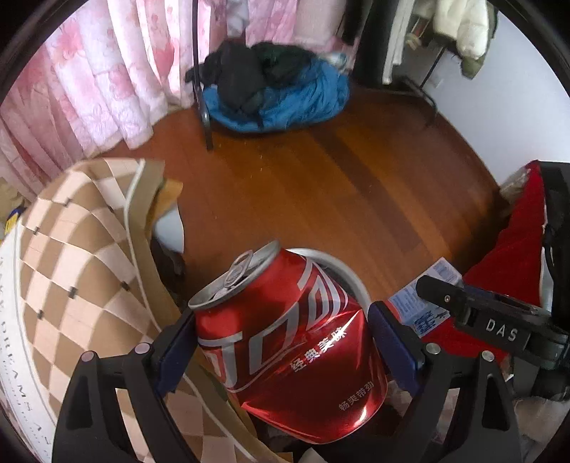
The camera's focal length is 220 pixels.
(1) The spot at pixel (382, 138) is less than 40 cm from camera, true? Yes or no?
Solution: No
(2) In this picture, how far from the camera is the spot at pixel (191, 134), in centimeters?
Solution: The camera is 76.2 cm from the spot at pixel (191, 134).
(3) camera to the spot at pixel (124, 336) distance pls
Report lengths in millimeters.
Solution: I'd say 144 mm.
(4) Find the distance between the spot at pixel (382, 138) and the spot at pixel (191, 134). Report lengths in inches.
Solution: My estimate is 34.1 in.
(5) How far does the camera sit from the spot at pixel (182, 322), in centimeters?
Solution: The camera is 8.8 cm from the spot at pixel (182, 322).
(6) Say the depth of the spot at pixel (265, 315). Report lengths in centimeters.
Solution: 8.4 cm, roughly.
